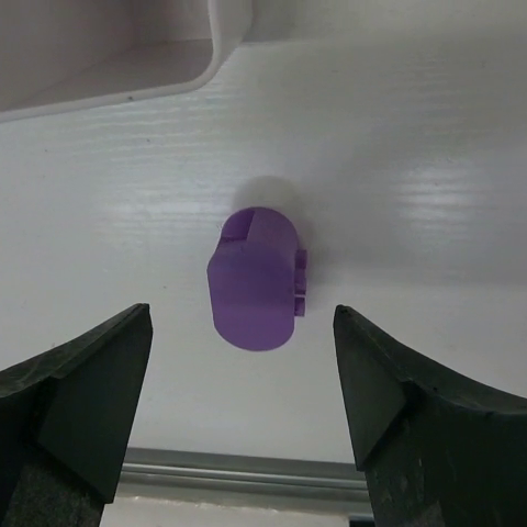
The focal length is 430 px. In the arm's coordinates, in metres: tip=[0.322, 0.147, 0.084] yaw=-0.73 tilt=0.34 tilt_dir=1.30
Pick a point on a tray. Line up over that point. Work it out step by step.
Tray: pixel (116, 71)
Spot straight below the gripper: (258, 257)
Offset right in the picture ≈ -0.035 m
Offset up in the picture ≈ 0.076 m
Picture right, in the arm's axes = (cos(yaw), sin(yaw)) = (cos(-0.73), sin(-0.73)) = (0.745, -0.667)
Picture up, in the arm's axes = (-sin(yaw), cos(yaw)) = (0.667, 0.745)
Move = offset right × picture right + offset up × picture up = -0.035 × (0.745, -0.667) + 0.076 × (0.667, 0.745) = (0.025, 0.080) m
Goal = tip + move = (0.322, 0.147) + (0.025, 0.080) = (0.347, 0.227) m
Length of the move = √(0.025² + 0.080²) = 0.084 m
Lined up already (within 0.02 m)? 0.084 ≥ 0.02, so no
